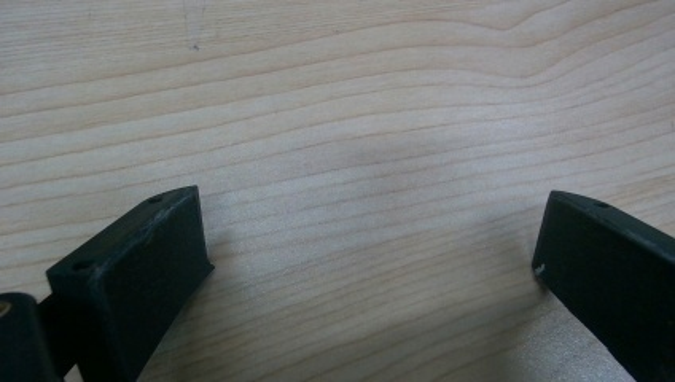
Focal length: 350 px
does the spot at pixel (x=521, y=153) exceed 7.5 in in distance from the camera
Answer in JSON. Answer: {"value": false}
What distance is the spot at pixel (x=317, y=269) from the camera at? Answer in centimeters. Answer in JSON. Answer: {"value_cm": 11.3}
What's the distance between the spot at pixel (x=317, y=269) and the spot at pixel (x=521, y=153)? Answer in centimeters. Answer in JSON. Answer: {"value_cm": 8.8}
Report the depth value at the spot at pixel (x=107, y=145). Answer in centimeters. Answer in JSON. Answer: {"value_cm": 12.0}
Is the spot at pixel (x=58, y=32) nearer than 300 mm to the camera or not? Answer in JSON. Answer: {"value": true}
